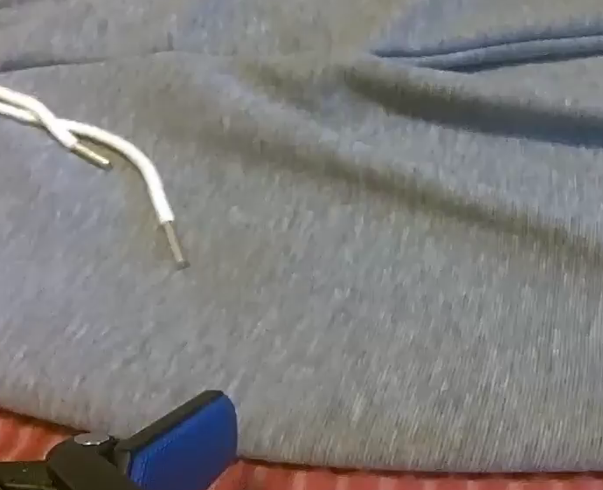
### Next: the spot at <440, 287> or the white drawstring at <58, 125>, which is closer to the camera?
The spot at <440, 287>.

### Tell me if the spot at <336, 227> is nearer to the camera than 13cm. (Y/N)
N.

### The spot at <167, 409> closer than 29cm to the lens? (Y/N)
Y.

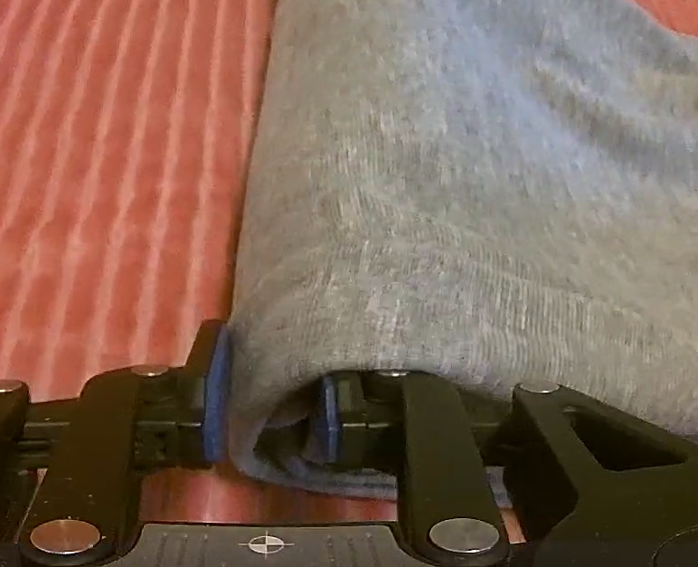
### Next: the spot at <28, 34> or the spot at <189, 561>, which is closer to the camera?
The spot at <189, 561>.

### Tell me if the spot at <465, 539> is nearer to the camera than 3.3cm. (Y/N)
N.

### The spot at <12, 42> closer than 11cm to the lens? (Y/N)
N.

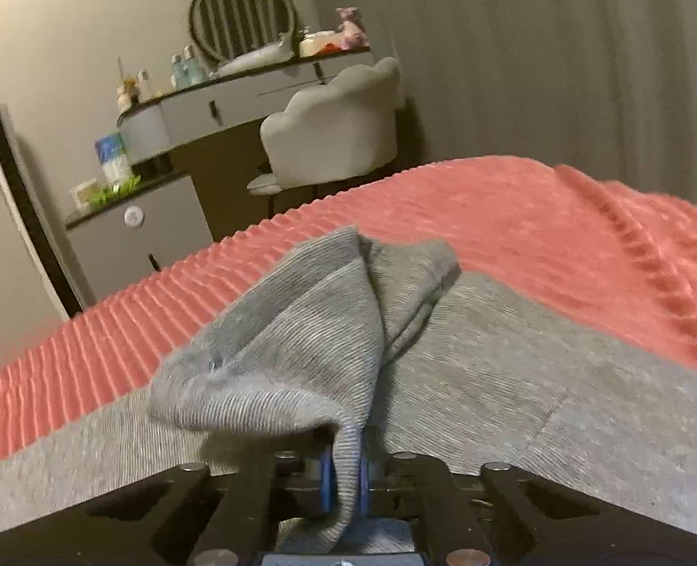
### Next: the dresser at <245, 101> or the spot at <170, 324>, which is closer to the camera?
The spot at <170, 324>.

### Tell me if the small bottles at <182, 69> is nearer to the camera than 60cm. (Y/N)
N.

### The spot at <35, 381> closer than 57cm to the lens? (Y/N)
Y.

